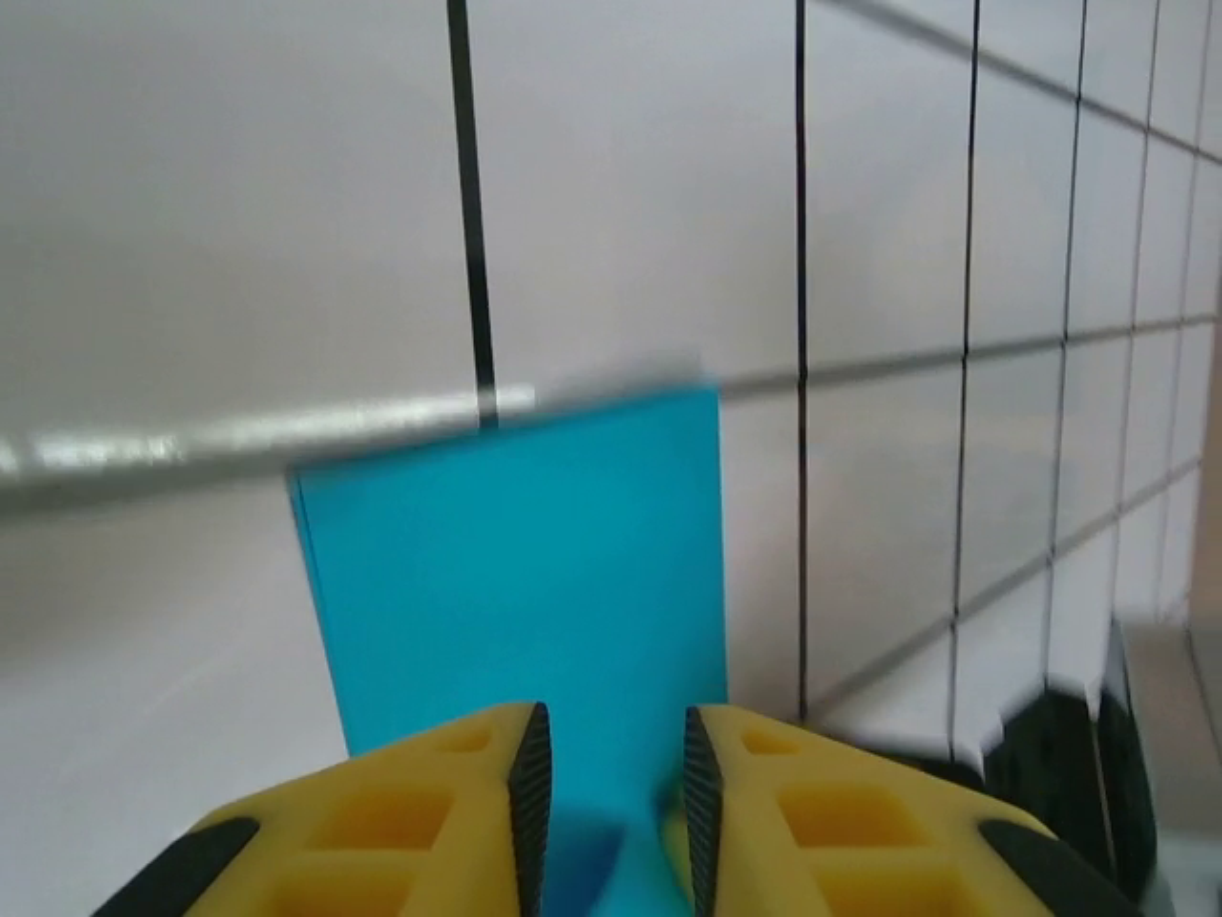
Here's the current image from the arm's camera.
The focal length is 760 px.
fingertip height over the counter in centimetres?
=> I'd estimate 5.5 cm.
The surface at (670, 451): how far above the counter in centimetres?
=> Its height is 0.0 cm.
